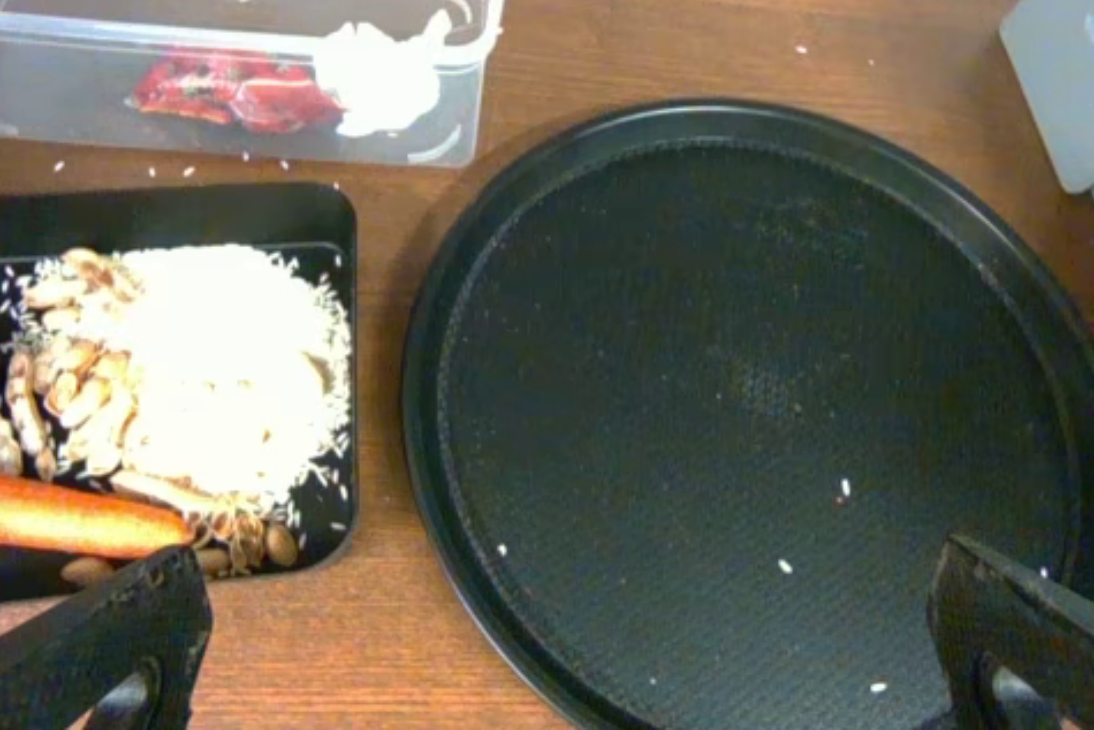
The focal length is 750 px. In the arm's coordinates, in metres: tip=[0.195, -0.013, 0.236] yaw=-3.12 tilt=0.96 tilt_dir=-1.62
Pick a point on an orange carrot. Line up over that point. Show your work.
Orange carrot: pixel (10, 505)
Going straight down, the gripper lands at: (508, 679)
Gap right in the image ≈ -0.203 m
Gap up in the image ≈ 0.058 m
Image right, in the arm's axes = (cos(yaw), sin(yaw)) = (cos(-3.12), sin(-3.12)) = (-1.000, -0.022)
Image up, in the arm's axes = (-sin(yaw), cos(yaw)) = (0.022, -1.000)
Move = gap right × image right + gap up × image up = -0.203 × (-1.000, -0.022) + 0.058 × (0.022, -1.000) = (0.204, -0.054) m
Target = tip + move = (0.195, -0.013) + (0.204, -0.054) = (0.399, -0.067) m
Distance to move = √(0.204² + (-0.054)²) = 0.211 m
Lined up already (within 0.02 m)? 0.211 ≥ 0.02, so no
